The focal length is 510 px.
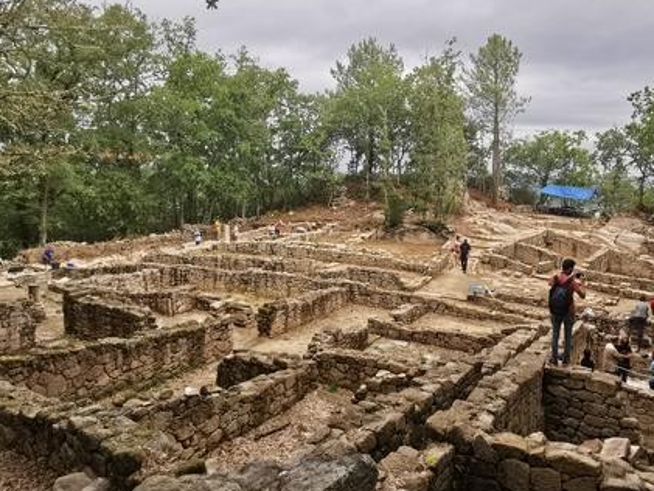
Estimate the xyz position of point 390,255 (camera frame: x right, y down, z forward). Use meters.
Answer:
(3.18, 0.49, 24.66)

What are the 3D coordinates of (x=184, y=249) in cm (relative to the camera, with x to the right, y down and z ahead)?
(-712, 19, 2749)

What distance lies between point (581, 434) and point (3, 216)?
33.5 meters

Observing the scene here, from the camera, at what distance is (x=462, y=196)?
36481mm

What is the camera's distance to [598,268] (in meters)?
25.0

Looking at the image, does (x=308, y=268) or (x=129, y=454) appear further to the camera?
(x=308, y=268)

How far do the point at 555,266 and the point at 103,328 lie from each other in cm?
2055

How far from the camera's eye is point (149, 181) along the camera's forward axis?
34.8m

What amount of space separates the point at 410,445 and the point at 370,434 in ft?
3.13

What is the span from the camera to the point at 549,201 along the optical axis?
1989 inches

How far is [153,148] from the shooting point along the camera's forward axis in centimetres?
3403

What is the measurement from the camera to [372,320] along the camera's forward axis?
45.3 feet

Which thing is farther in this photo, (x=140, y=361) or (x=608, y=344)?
(x=608, y=344)

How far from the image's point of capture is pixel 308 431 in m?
7.74

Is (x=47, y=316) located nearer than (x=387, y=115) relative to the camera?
Yes

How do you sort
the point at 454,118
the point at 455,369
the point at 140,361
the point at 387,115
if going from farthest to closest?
1. the point at 387,115
2. the point at 454,118
3. the point at 140,361
4. the point at 455,369

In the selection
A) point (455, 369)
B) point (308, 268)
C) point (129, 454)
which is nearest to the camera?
point (129, 454)

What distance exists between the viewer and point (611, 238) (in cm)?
3164

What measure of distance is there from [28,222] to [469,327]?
2786 cm

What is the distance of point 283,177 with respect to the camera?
42.8 metres

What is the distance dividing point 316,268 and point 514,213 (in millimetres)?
27210

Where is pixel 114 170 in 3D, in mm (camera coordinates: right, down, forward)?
(-12717, -4610, 33359)

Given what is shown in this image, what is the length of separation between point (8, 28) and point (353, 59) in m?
43.1
